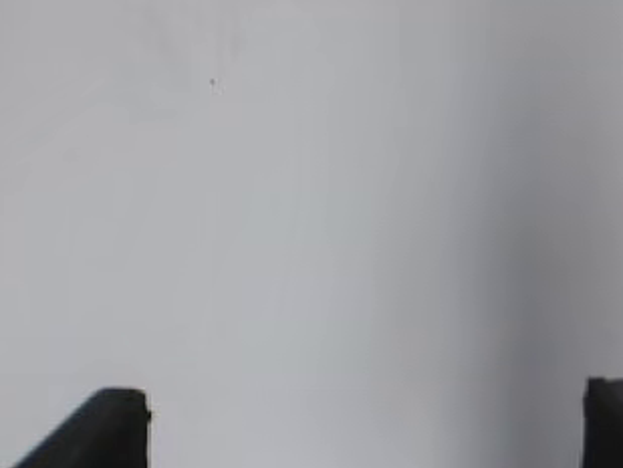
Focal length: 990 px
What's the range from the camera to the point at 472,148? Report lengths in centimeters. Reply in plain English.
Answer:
It's 38.1 centimeters away.
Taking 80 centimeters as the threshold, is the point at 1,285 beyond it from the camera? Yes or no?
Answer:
No
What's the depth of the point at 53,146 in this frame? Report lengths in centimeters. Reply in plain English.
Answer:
Depth: 40.9 centimeters.
